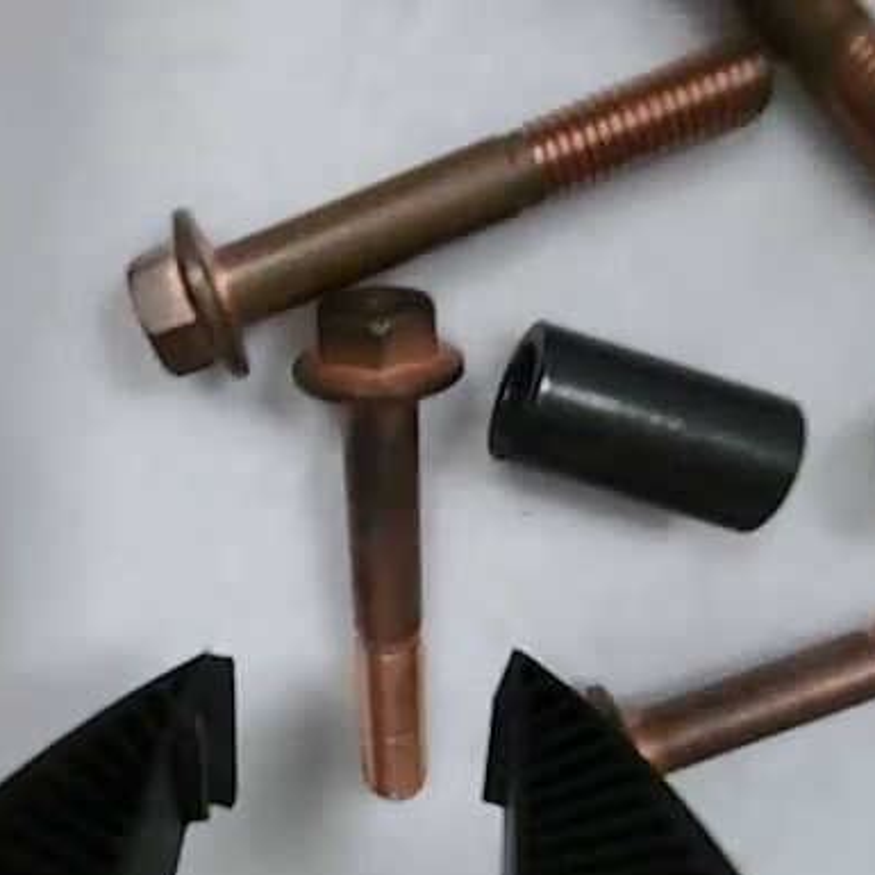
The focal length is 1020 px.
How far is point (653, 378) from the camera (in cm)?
12.2
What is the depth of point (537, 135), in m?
0.12
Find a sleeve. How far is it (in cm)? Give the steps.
Position in the image: (648, 423)
Edges: (500, 384), (797, 477)
Span in the image = sqrt((797 - 500)**2 + (477 - 384)**2) = 311 px
True span ~ 3.7 cm
Depth = focal length * true span / span in the image = 1020 * 3.7 / 311 = 12.1 cm
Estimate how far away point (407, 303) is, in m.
0.12
